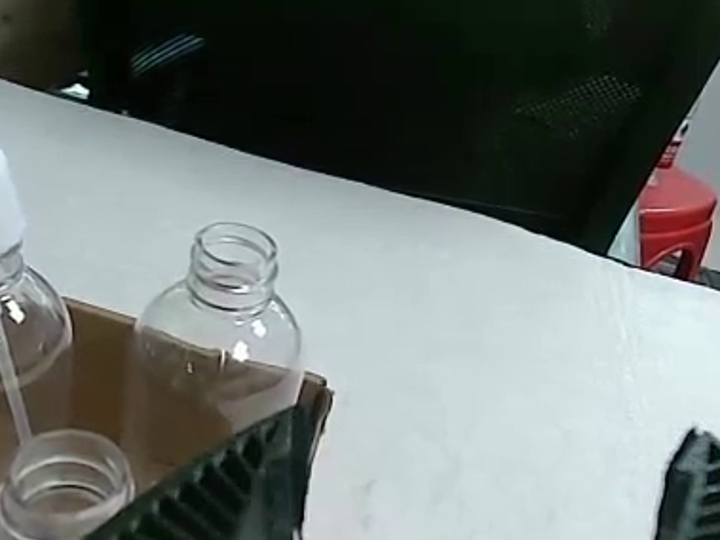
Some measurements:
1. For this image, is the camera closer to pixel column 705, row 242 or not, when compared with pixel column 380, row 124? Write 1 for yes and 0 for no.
0
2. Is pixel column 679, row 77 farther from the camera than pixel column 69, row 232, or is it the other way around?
pixel column 679, row 77
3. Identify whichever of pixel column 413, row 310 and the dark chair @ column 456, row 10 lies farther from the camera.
dark chair @ column 456, row 10
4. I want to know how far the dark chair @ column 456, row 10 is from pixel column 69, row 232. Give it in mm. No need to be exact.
286
